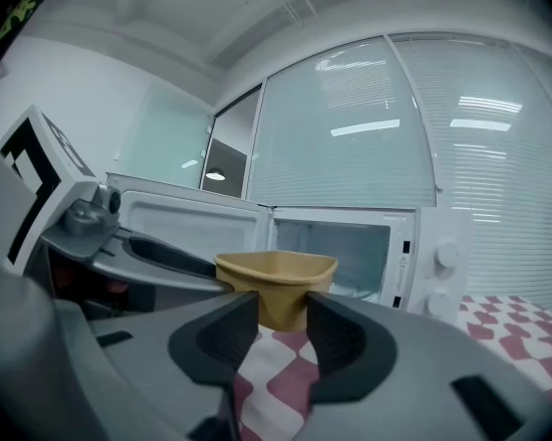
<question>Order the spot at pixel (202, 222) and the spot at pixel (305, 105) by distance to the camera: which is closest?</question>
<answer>spot at pixel (202, 222)</answer>
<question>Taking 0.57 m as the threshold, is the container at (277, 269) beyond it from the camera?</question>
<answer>Nope</answer>
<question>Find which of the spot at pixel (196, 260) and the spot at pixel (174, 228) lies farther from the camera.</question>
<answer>spot at pixel (174, 228)</answer>
